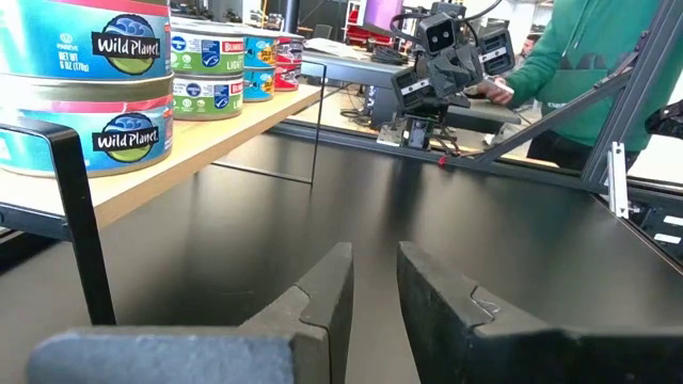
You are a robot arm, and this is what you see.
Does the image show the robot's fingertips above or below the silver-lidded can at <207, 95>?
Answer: Below
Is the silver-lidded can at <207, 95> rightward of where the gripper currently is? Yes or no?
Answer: No
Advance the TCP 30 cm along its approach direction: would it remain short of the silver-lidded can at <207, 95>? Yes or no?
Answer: No
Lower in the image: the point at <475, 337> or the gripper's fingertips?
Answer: The point at <475, 337>
